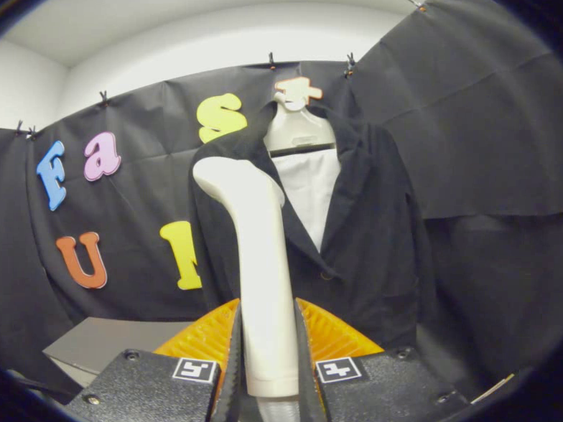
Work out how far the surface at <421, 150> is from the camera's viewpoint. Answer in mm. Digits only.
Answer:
620
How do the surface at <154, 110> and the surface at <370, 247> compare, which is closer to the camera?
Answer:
surface at <370, 247>
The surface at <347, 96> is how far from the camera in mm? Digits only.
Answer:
954
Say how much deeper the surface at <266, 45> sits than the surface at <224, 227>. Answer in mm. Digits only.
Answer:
516
